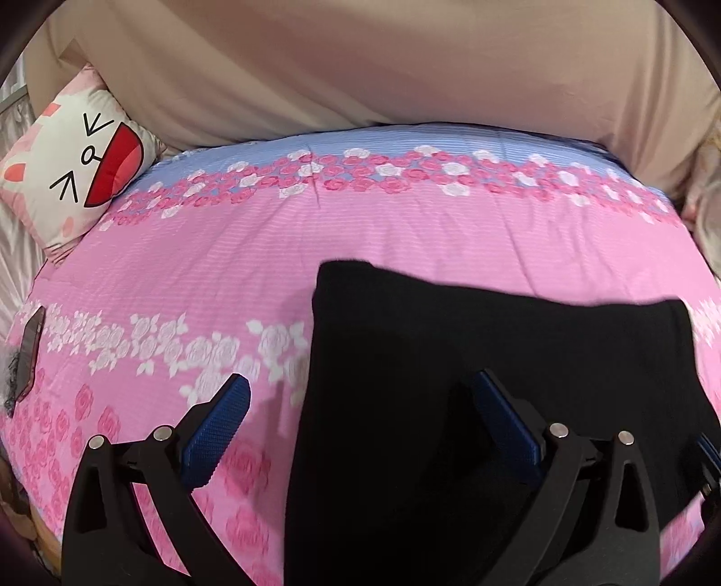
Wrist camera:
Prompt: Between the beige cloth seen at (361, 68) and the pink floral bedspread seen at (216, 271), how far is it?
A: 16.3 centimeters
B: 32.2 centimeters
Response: B

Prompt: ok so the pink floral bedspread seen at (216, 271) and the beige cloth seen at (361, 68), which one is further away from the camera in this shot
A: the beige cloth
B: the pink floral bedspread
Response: A

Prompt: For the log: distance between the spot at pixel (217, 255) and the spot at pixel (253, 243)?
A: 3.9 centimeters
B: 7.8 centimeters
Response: A

